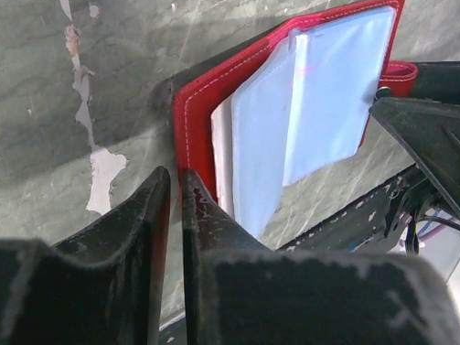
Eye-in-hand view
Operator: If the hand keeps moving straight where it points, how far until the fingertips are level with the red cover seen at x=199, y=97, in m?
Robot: 0.025 m.
